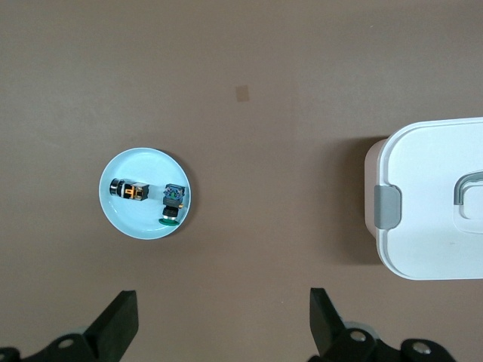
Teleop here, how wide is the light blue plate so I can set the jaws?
Approximately 7.3 inches

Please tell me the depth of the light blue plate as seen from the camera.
Approximately 22.9 inches

